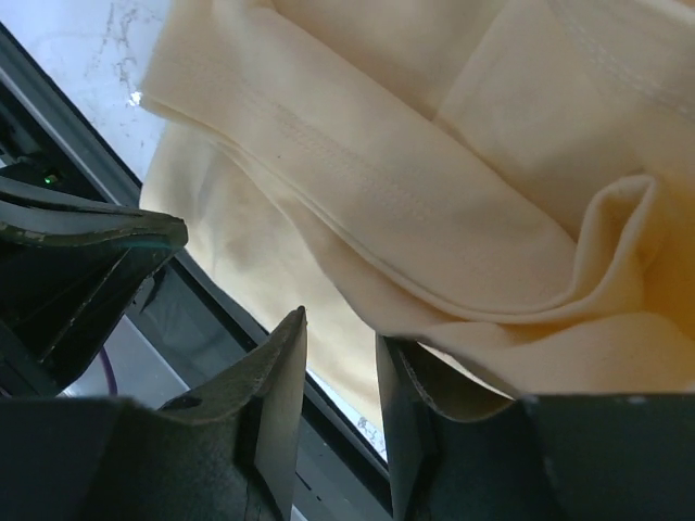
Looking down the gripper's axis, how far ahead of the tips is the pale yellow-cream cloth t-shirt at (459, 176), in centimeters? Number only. 1.9
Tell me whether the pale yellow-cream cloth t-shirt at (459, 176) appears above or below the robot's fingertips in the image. above
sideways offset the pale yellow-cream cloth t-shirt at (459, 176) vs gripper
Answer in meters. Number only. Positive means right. 0.036
